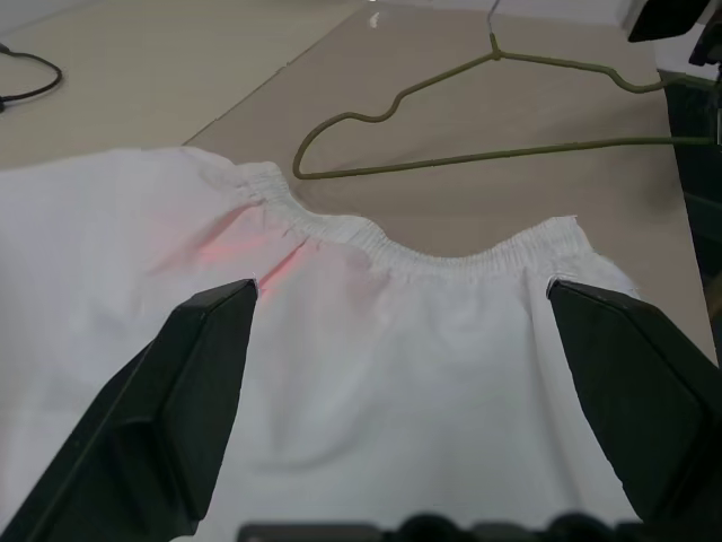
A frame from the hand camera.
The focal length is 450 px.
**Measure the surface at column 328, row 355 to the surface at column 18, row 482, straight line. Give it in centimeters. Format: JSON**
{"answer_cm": 13.5}

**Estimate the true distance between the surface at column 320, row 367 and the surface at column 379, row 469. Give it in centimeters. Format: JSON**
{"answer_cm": 5.3}

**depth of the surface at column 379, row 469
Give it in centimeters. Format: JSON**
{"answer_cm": 17.9}

